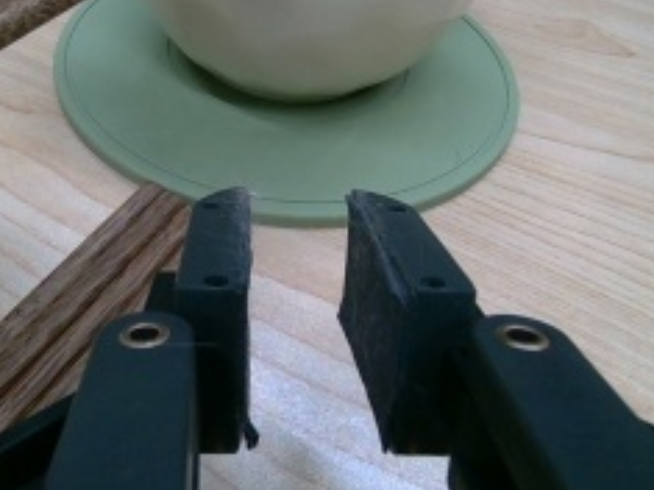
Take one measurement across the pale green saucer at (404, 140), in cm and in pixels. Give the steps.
True span ≈ 14.7 cm
Opposite edges: (55, 86), (509, 137)
Apparent span = √((509 − 55)² + (137 − 86)²) = 457 px
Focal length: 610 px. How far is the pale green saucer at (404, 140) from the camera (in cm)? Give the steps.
Distance = focal length × true span ÷ apparent span = 610 × 14.7 ÷ 457 = 19.6 cm
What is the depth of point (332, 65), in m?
0.17
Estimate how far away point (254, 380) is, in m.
0.14
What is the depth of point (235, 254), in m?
0.08
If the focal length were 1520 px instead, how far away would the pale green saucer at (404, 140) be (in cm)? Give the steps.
Distance = focal length × true span ÷ apparent span = 1520 × 14.7 ÷ 457 = 48.9 cm
